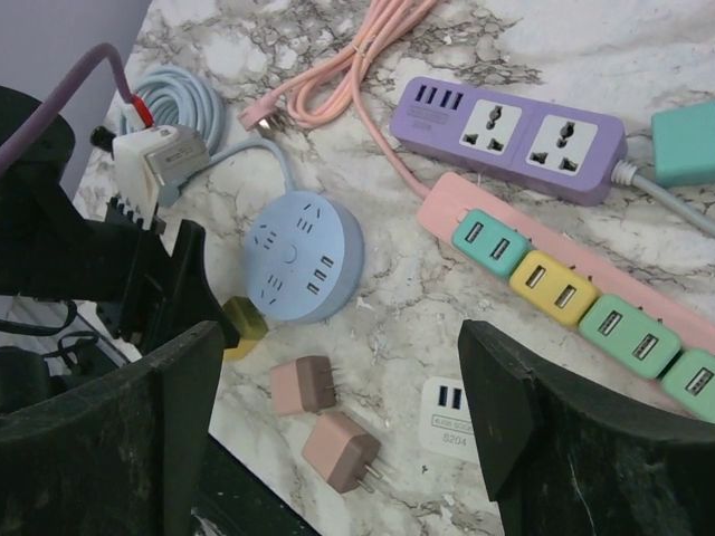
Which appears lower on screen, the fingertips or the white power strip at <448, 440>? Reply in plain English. The white power strip at <448, 440> is lower in the picture.
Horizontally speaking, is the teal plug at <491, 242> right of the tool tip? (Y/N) Y.
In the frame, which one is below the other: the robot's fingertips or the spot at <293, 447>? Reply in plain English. In the frame, the spot at <293, 447> is below the robot's fingertips.
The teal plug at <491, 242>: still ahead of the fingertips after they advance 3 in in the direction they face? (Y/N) Y.
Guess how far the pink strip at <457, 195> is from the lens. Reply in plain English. The pink strip at <457, 195> is at a depth of 13.0 in.
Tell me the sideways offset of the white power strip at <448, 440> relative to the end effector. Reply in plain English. Taken left-right from the claw, the white power strip at <448, 440> is located 2.4 in right.
